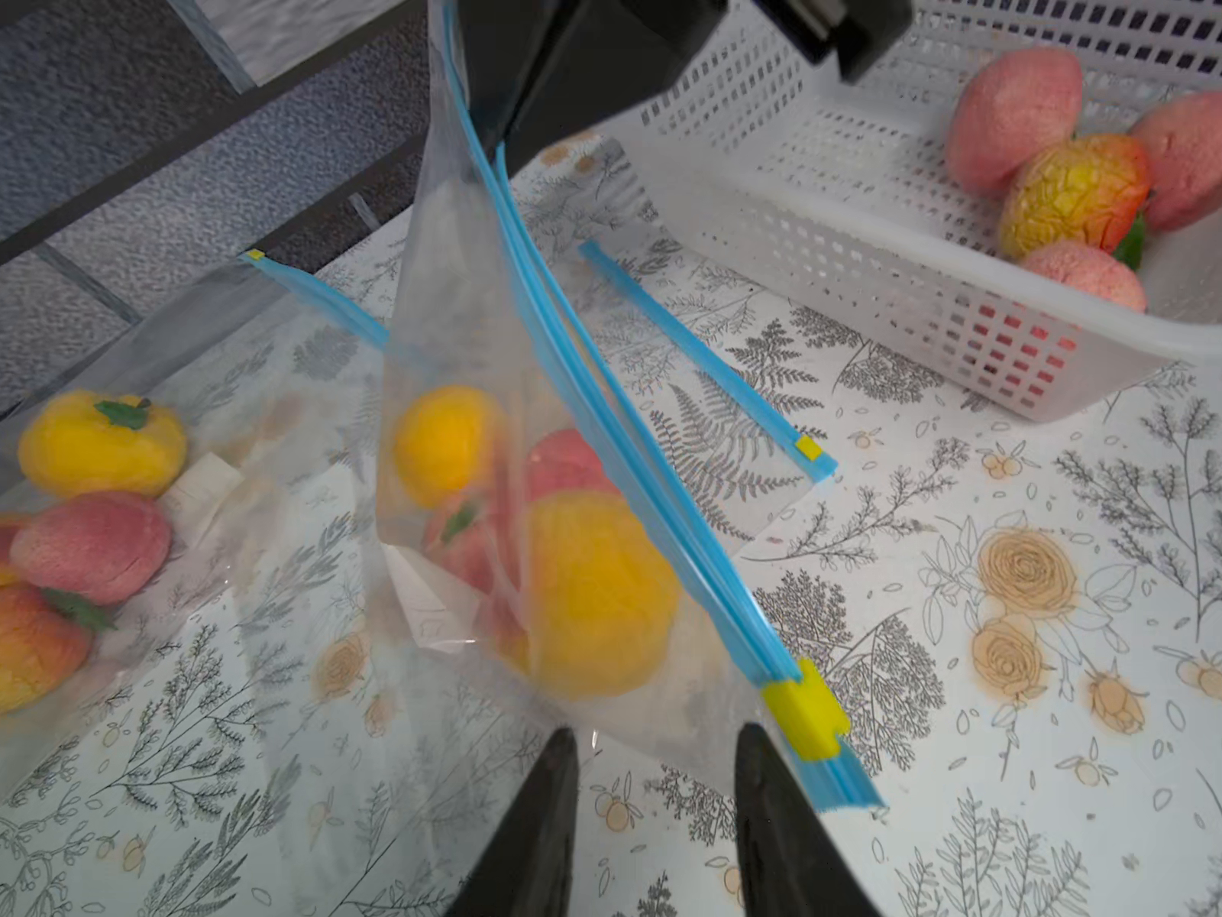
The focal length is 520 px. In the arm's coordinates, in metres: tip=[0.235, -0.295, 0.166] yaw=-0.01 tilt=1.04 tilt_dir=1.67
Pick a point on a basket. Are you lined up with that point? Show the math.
Basket: pixel (822, 207)
Spot straight below the gripper: (716, 777)
Error right in the picture ≈ 0.070 m
Error up in the picture ≈ 0.202 m
Picture right, in the arm's axes = (cos(yaw), sin(yaw)) = (cos(-0.01), sin(-0.01)) = (1.000, -0.010)
Picture up, in the arm's axes = (-sin(yaw), cos(yaw)) = (0.010, 1.000)
Move = error right * picture right + error up * picture up = 0.070 * (1.000, -0.010) + 0.202 * (0.010, 1.000) = (0.072, 0.201) m
Target = tip + move = (0.235, -0.295) + (0.072, 0.201) = (0.307, -0.094) m
Length of the move = sqrt(0.072^2 + 0.201^2) = 0.214 m
Lined up (within 0.02 m)? 0.214 >= 0.02, so no
